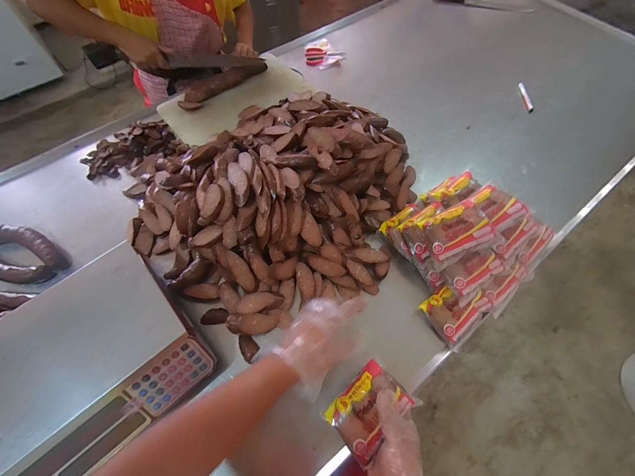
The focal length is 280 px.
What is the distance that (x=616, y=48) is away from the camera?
1046mm

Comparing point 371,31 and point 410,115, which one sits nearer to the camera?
point 410,115

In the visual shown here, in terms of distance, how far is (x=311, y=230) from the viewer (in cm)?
61.6

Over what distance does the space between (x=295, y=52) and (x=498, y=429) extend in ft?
5.665

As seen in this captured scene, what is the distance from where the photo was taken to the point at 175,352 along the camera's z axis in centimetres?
51.6

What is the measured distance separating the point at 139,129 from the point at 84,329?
23.06 inches

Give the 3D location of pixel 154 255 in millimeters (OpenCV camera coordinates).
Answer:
(-396, 42, 688)

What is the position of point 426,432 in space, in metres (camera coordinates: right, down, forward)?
(0.460, 0.824, 1.202)

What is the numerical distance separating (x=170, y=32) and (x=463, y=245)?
1012 mm

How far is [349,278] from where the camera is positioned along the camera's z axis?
0.649 m

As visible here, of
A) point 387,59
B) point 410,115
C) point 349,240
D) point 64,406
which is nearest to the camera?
point 64,406

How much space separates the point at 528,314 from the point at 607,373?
1.312 ft

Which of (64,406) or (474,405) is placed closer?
(64,406)

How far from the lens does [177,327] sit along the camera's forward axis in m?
0.504

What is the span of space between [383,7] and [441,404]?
1.706 m

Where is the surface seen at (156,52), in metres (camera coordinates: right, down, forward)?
(-0.465, -0.537, 0.822)

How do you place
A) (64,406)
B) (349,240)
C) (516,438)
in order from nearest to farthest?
(64,406), (349,240), (516,438)

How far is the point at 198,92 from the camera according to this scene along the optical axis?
874mm

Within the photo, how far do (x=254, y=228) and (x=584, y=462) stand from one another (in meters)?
1.663

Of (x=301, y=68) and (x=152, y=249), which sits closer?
(x=152, y=249)

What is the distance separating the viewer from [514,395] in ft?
4.141

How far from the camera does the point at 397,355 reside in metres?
0.574

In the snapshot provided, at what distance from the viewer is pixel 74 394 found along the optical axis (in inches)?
18.06
